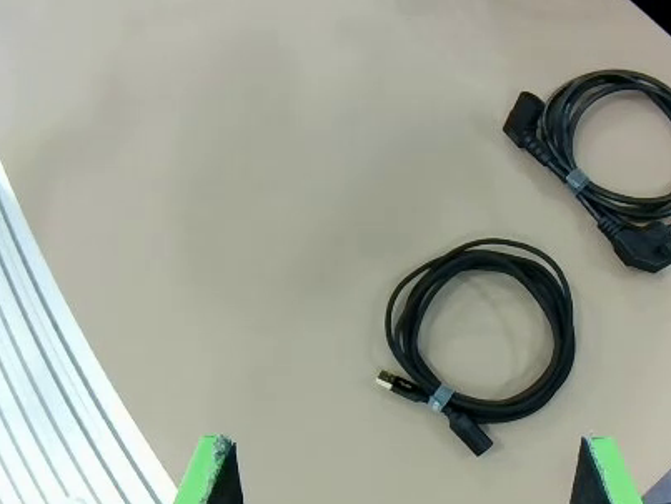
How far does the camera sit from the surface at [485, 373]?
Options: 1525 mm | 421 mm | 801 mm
421 mm
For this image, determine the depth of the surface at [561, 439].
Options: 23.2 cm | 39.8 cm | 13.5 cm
39.8 cm
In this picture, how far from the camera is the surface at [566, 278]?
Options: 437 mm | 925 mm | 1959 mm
437 mm
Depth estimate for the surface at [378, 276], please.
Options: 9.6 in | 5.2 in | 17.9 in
17.9 in
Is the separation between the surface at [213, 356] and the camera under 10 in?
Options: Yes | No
No
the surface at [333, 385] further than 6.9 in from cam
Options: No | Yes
Yes
